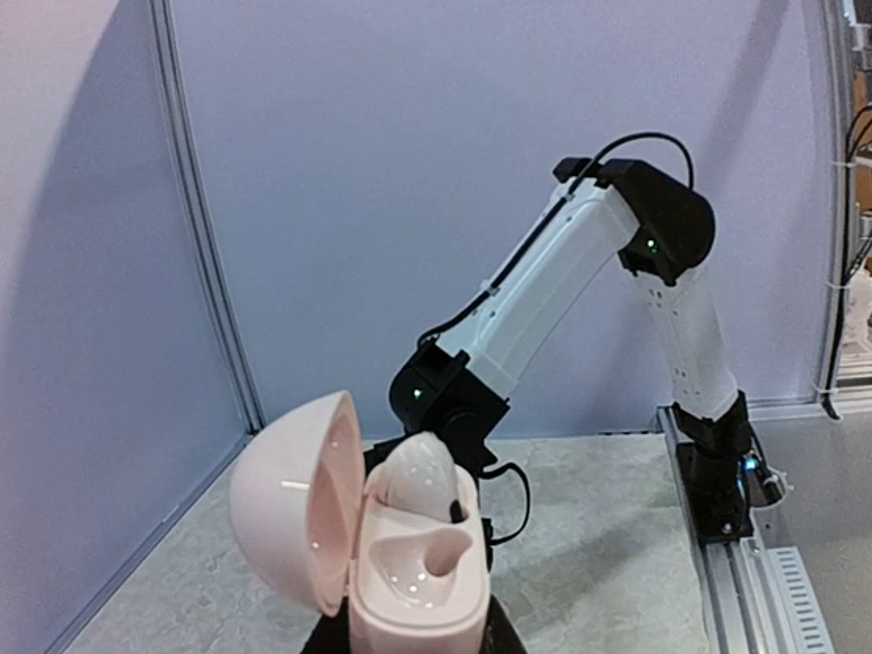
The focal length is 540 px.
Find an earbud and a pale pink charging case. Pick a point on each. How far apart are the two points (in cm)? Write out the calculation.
Earbud: at (417, 480), depth ≈ 8.7 cm
Pale pink charging case: at (322, 543), depth ≈ 7.1 cm
Difference across the image ≈ 1.4 cm
Depth difference = 8.7 - 7.1 = 1.6 cm
Distance = √(difference across the image² + depth difference²) = √(1.4² + 1.6²) = 2.1 cm
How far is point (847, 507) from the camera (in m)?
0.49
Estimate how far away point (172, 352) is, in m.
0.81
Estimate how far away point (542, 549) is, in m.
0.58
